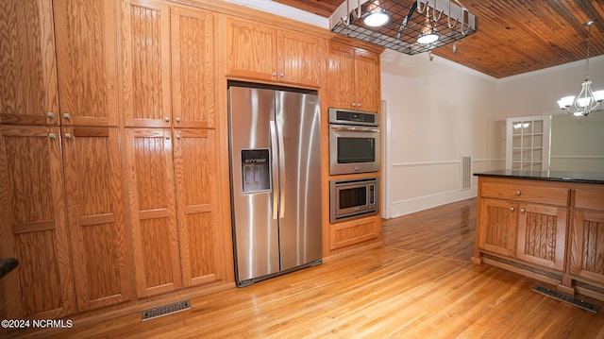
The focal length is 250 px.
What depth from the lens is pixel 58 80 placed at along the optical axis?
1.67 m

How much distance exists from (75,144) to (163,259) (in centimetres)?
105

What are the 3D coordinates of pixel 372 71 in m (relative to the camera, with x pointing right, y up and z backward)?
(0.86, 1.20, -3.01)

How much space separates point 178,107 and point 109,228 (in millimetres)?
1051

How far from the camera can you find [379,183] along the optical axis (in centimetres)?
310

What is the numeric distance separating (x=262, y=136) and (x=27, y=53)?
1627 millimetres

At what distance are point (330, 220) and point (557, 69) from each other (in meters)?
6.61

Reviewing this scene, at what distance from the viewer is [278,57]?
2385 mm

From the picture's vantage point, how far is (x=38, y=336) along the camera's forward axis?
1663mm

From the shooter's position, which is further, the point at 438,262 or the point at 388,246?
the point at 388,246

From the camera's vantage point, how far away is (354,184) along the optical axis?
2869 mm

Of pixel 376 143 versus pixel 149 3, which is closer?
pixel 149 3

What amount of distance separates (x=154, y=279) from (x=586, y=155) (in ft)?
26.3

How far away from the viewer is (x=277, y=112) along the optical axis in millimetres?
2316

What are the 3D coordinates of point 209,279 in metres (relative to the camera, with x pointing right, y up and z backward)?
(-0.82, -0.96, -2.16)

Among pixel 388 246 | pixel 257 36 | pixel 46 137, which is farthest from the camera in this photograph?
pixel 388 246

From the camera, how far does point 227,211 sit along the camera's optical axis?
2.20m

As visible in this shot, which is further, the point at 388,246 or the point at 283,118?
the point at 388,246

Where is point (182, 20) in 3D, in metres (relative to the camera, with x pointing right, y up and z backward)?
(-0.96, 1.20, -1.98)

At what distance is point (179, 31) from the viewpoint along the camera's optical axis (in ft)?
6.48

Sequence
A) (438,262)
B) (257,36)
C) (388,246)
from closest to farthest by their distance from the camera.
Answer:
(257,36), (438,262), (388,246)

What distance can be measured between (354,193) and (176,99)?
205 centimetres

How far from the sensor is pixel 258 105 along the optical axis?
7.32 ft
